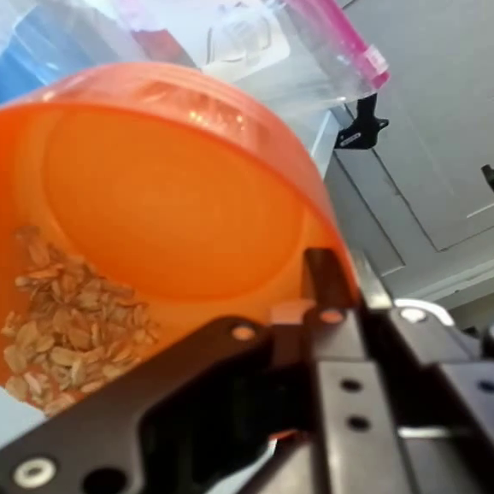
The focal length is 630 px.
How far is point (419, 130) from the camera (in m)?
1.387
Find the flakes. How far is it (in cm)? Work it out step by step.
Pixel: (76, 329)
Endpoints: (17, 398), (97, 274)
Size in pixels = √((97 − 17)² + (398 − 274)²) = 148 px
Actual size ≈ 4.6 cm
Depth = focal length × actual size / size in pixels = 630 × 4.6 / 148 = 19.6 cm
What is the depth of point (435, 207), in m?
1.448
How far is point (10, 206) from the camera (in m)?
0.184
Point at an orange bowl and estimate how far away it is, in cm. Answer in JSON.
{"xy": [170, 202], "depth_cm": 18.9}
